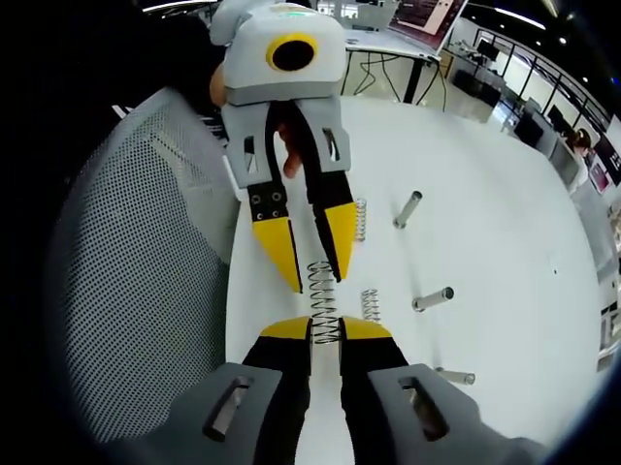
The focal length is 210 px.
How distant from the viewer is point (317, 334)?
0.369 feet

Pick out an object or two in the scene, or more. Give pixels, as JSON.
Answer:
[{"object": "small coil spring", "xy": [323, 295]}]

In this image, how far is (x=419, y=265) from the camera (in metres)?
0.214

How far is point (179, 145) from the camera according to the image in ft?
0.592

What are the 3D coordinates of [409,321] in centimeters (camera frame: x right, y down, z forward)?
(9.4, 9.5, 18.3)

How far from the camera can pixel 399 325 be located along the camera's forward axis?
0.181 m

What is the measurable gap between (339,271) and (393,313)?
10.7cm

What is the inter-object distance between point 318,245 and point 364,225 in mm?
58

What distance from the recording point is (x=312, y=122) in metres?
0.125

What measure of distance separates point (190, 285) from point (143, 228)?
0.261 feet

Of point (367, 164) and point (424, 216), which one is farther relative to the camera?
point (367, 164)

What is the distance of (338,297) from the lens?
196 mm

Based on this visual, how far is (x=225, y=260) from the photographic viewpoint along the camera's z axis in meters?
0.242

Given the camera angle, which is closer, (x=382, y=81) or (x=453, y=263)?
(x=453, y=263)

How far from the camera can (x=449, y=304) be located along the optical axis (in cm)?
18.9

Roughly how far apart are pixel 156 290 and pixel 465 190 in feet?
1.447

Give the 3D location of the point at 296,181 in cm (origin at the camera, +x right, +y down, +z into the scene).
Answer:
(-3.0, -6.5, 27.3)

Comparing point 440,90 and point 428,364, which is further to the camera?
point 440,90
